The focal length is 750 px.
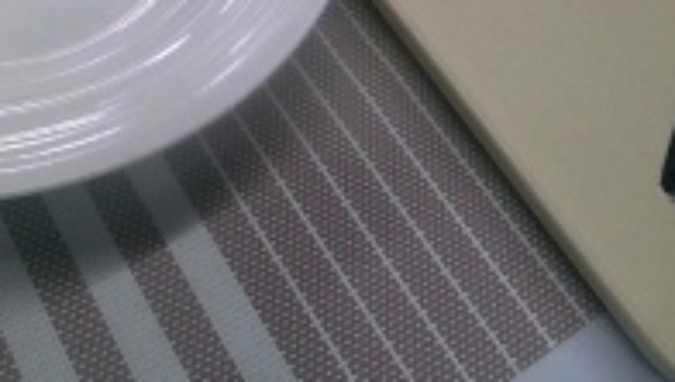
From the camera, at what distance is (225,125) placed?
21.0 centimetres

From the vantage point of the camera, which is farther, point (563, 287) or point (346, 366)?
point (563, 287)

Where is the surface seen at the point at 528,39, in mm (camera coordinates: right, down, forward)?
(60, -48, 241)

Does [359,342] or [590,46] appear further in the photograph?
[590,46]

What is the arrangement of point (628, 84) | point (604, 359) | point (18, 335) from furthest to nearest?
point (628, 84)
point (604, 359)
point (18, 335)

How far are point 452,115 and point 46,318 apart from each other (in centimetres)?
12.8

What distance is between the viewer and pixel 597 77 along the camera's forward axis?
0.791 feet

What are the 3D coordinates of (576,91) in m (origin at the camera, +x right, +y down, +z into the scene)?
(0.073, -0.031, 0.237)

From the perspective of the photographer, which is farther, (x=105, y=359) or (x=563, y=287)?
(x=563, y=287)

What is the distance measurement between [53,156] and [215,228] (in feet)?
0.165

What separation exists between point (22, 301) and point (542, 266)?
137 millimetres

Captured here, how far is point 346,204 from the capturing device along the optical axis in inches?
8.21

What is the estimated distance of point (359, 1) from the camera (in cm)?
23.7

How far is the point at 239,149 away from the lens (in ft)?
0.683

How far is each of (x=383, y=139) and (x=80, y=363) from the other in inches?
4.03

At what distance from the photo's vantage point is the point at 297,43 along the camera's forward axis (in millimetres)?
188

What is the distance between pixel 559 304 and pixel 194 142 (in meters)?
0.107

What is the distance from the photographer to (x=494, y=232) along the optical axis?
215mm

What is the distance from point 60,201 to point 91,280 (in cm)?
2.3

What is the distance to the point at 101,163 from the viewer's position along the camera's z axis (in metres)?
0.164

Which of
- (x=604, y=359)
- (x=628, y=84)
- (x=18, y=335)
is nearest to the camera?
(x=18, y=335)

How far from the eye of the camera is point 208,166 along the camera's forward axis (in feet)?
0.669

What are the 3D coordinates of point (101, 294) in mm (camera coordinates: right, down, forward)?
(-59, 26, 185)
